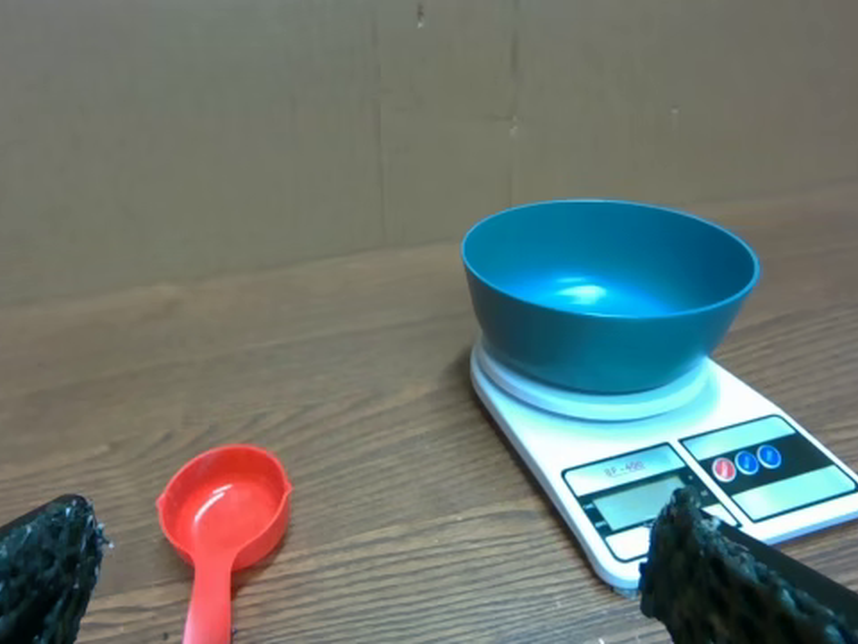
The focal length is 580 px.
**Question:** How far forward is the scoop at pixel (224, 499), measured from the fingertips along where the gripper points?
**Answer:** 16.8 cm

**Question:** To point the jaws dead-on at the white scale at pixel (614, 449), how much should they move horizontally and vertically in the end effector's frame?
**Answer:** right by 12.5 cm, down by 12.7 cm

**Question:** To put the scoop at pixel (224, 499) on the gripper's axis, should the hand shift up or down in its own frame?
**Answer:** down

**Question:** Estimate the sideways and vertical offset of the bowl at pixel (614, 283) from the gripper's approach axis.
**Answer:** right by 16.5 cm, down by 8.5 cm

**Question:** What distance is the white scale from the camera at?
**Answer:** 31.3 cm

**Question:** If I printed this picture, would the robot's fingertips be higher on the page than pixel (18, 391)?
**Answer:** no

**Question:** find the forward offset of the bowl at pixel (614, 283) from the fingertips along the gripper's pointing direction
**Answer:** 31.7 cm

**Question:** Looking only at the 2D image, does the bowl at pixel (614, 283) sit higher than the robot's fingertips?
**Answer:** yes

